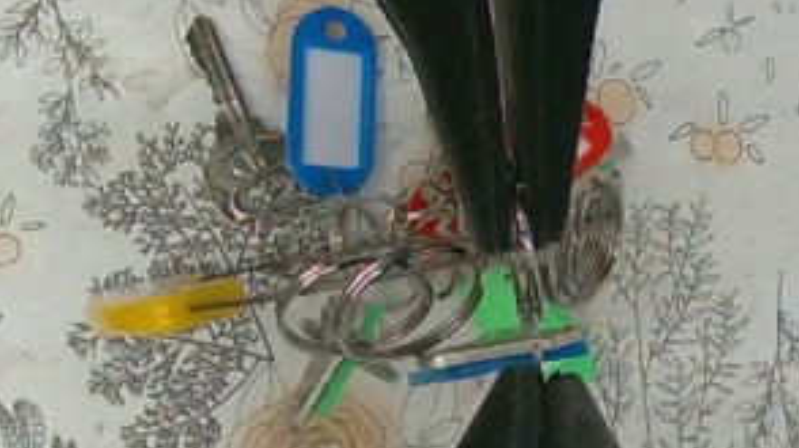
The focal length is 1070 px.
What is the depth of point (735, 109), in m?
0.311
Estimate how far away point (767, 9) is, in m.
0.316
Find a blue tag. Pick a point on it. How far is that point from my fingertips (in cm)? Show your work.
Where the fingertips would meet: at (542, 397), depth ≈ 14.9 cm
Blue tag: at (330, 142), depth ≈ 26.9 cm
Forward = object depth - fingertip depth = 26.9 - 14.9 = 12.0 cm
Right of the fingertips ≈ -5.4 cm
Down from the fingertips ≈ -4.9 cm
Straight-line distance = sqrt(forward^2 + right^2 + down^2) = sqrt(12.0^2 + (-5.4)^2 + (-4.9)^2) = 14.0 cm
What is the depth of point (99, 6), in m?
0.257
